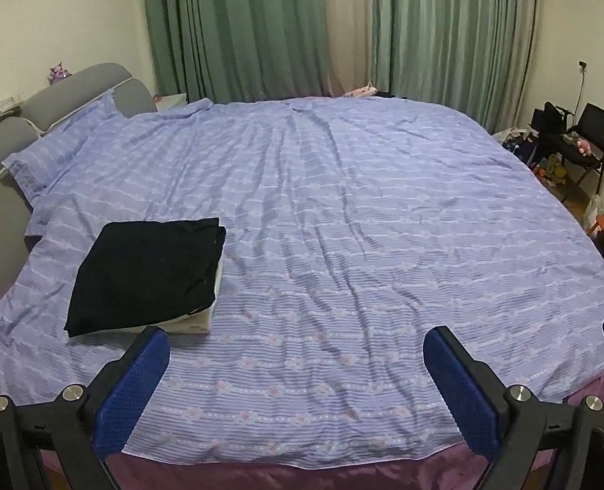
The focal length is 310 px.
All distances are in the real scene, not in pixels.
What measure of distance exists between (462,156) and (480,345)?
2.672 feet

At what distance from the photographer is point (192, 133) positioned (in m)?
1.193

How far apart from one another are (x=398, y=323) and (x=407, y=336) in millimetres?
31

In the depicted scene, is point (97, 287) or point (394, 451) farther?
point (97, 287)

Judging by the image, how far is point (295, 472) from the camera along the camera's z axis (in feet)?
1.281

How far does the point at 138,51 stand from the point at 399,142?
221.0cm

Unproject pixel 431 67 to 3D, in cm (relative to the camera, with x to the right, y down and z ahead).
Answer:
(105.3, -142.8, 202.8)

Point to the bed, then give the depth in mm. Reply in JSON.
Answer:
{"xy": [349, 251], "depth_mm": 683}

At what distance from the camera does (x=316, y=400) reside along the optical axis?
0.451 m

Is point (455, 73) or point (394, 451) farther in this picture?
point (455, 73)

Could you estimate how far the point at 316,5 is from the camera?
1768 mm

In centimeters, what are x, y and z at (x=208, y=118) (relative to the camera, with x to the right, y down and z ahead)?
(-46.5, -63.1, 139.5)

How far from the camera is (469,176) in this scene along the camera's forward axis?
3.076 ft

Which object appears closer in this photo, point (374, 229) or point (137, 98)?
point (374, 229)

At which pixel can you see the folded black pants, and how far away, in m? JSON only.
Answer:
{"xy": [147, 274], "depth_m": 0.531}

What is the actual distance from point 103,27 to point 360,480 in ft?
8.343

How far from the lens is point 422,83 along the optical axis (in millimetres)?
2131

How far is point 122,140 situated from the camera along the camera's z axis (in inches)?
36.60

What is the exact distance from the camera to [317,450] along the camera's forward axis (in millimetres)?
393
